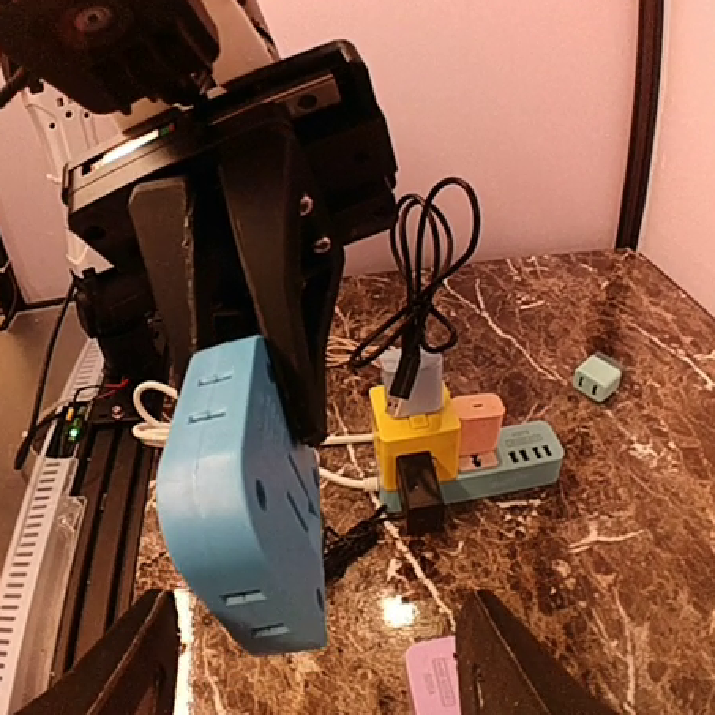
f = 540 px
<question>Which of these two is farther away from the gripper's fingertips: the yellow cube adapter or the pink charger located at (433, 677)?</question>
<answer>The yellow cube adapter</answer>
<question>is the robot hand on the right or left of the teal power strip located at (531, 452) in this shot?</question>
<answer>Left</answer>
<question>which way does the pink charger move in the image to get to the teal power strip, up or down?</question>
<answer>Up</answer>
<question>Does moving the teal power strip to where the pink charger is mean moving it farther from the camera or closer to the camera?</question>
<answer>Closer</answer>
